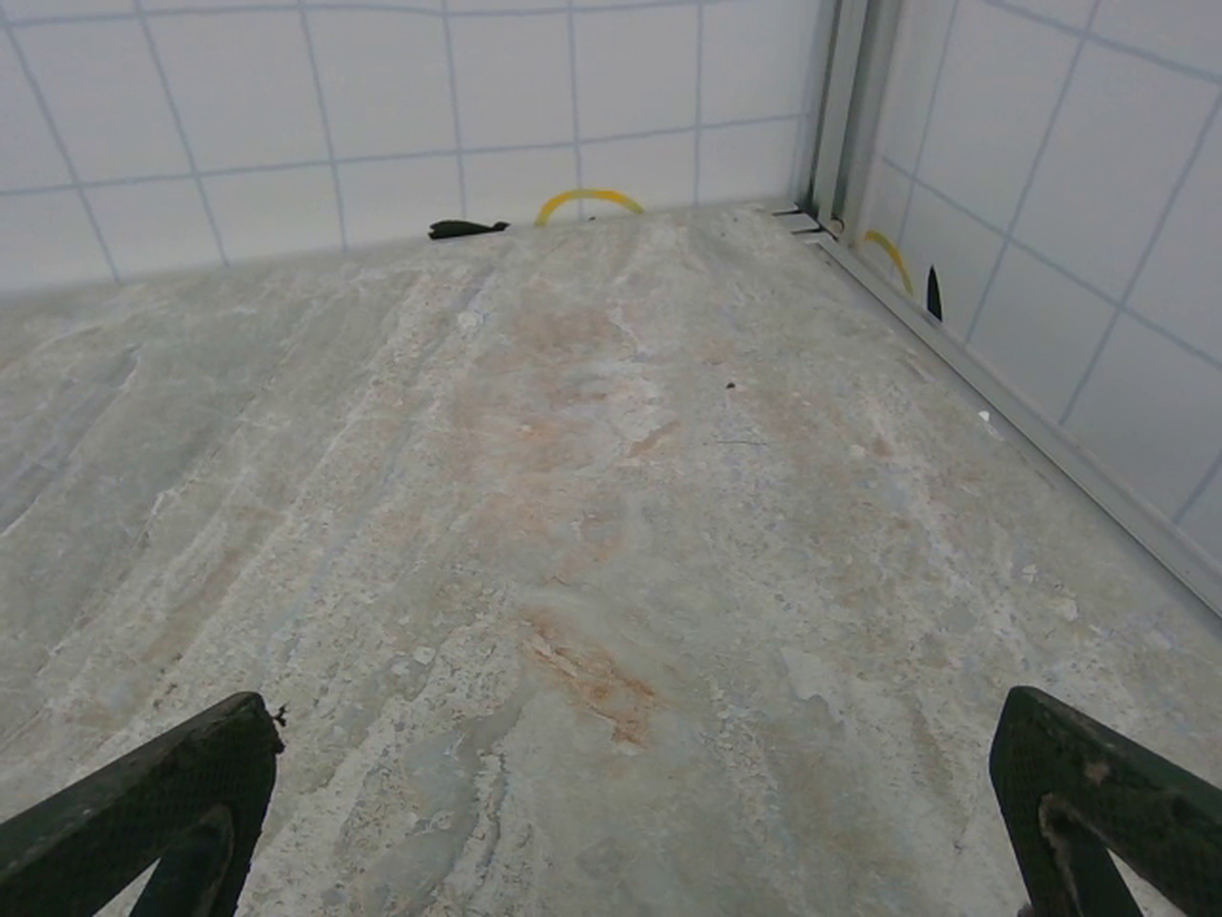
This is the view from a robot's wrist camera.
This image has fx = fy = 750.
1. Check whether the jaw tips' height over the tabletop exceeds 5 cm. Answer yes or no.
Yes
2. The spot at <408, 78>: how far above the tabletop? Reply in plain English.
Relative to the tabletop, the height of the spot at <408, 78> is 7.5 cm.
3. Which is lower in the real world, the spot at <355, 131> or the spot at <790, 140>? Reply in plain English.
The one that's lower is the spot at <790, 140>.
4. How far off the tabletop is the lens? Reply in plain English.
The lens's height over the tabletop is 18.6 cm.
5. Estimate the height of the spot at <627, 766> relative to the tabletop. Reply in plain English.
Measured up from the tabletop, the spot at <627, 766> is at 0.0 cm.
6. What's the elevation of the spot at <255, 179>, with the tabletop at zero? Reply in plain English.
Measured up from the tabletop, the spot at <255, 179> is at 3.0 cm.
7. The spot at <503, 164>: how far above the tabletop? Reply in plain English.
Measured up from the tabletop, the spot at <503, 164> is at 2.3 cm.
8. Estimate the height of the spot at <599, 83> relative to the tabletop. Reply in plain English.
Relative to the tabletop, the height of the spot at <599, 83> is 6.4 cm.
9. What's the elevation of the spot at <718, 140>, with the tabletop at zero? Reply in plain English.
Relative to the tabletop, the height of the spot at <718, 140> is 2.4 cm.
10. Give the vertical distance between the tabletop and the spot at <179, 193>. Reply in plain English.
Measured up from the tabletop, the spot at <179, 193> is at 2.7 cm.
